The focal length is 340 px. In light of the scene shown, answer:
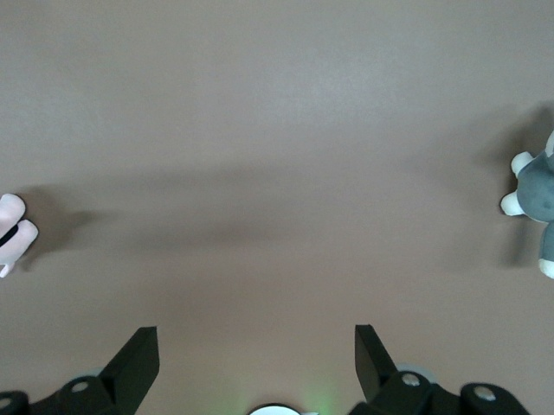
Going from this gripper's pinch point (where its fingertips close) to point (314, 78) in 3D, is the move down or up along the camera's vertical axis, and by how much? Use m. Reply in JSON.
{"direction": "up", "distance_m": 0.272}

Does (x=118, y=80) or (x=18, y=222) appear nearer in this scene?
(x=118, y=80)

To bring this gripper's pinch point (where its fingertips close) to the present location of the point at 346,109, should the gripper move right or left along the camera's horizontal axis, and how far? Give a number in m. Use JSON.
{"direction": "right", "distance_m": 0.123}

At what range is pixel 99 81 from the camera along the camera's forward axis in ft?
1.79

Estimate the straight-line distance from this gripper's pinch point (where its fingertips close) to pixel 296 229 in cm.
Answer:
44.6

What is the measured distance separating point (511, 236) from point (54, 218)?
835mm

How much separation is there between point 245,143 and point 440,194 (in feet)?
1.16

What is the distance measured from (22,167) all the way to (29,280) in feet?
0.72

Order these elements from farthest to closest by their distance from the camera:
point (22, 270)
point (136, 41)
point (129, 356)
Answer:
1. point (22, 270)
2. point (136, 41)
3. point (129, 356)

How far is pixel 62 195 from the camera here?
59.2 centimetres

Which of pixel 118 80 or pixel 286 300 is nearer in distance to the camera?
pixel 118 80

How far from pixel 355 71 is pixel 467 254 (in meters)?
0.39

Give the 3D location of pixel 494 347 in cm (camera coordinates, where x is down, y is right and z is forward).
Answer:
(27.8, 43.3, 66.7)

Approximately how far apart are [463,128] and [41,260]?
796 mm

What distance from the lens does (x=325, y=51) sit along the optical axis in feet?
1.75

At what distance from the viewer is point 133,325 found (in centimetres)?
65.6

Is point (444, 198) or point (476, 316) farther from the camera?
point (476, 316)

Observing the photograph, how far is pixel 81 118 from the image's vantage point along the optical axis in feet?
1.83

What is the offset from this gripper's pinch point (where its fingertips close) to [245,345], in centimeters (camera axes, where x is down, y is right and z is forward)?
(21.3, -5.7, 50.3)

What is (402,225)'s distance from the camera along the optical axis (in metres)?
0.60

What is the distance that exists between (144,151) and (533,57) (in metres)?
0.66

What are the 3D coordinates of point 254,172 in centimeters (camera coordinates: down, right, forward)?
(-6.3, -4.2, 58.1)

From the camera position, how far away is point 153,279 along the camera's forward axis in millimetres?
632

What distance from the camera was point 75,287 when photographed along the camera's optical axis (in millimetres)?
637

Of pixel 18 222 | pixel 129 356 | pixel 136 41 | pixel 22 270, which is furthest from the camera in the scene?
pixel 22 270

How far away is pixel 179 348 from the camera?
670 millimetres

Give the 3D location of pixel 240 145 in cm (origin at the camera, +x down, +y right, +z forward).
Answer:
(-10.8, -6.6, 57.0)
